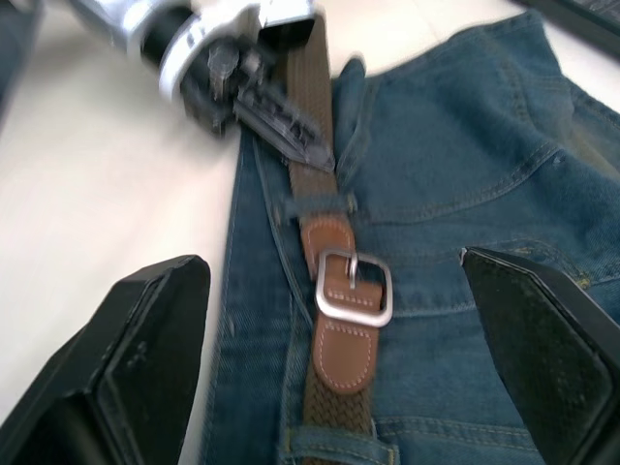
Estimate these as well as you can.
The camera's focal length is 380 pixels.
Query: Does the silver buckle stretch wider than 70 mm? True or false?
Result: false
Query: camera to the faded blue denim shorts distance pls
Give it in mm.
Result: ~291 mm
